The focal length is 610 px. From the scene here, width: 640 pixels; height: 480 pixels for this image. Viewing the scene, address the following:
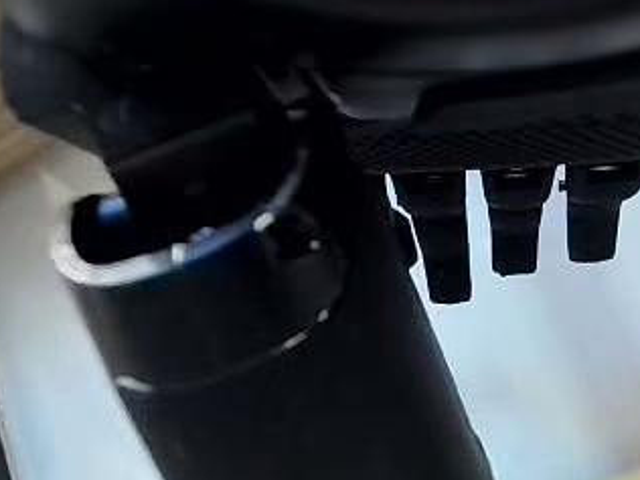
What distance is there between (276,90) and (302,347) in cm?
2.5

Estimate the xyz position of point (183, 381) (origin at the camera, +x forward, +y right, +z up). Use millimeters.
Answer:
(63, -13, -14)

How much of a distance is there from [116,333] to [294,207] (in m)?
0.021

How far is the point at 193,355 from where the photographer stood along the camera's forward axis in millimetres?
62

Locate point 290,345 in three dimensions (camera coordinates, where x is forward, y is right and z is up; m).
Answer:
(0.062, -0.003, -0.010)

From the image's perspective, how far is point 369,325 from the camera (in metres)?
0.064

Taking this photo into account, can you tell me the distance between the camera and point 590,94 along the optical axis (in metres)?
0.056

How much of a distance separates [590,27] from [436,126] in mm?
20

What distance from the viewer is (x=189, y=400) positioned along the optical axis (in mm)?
63

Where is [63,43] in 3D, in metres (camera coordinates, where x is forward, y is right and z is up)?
(0.061, -0.021, 0.017)

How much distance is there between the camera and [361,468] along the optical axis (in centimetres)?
6.6

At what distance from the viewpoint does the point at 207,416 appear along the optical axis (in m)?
0.064

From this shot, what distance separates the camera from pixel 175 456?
0.066 meters

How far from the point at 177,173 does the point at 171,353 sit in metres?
0.017

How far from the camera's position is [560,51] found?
5.2 cm

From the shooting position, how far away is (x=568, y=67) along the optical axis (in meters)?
0.054
